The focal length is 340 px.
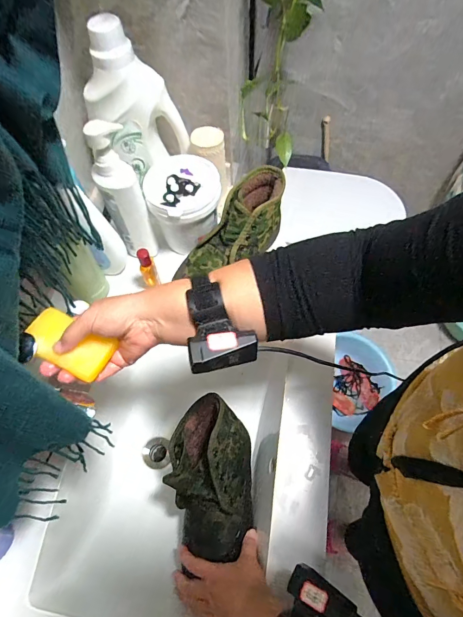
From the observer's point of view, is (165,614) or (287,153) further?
(287,153)

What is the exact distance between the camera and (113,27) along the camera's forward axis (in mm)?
523

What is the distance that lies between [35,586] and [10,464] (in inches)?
10.17

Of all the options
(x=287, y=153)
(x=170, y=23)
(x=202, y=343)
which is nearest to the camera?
(x=202, y=343)

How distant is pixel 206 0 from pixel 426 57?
3.350 ft

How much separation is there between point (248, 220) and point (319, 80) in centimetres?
106.5

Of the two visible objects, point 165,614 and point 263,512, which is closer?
point 165,614

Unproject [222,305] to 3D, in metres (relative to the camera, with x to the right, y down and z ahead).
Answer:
(-0.010, 0.000, 0.351)

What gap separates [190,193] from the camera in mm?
603

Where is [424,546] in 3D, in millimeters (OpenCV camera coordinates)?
(170, 211, 278)

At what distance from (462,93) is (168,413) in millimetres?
1487

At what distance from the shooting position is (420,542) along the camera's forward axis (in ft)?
0.928

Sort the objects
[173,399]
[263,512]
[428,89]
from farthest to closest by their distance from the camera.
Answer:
[428,89], [173,399], [263,512]

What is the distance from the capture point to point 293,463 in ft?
1.588

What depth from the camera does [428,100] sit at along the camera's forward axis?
4.455 feet

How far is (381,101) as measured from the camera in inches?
54.31

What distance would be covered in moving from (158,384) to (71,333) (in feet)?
1.126

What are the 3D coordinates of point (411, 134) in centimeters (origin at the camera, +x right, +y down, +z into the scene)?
(71.5, -67.2, 148.5)

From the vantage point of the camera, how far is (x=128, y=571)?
46.6 cm

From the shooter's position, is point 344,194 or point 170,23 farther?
point 344,194

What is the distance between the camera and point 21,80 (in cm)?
32.9

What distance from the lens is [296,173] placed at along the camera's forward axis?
1.330 m

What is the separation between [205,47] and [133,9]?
4.29 inches
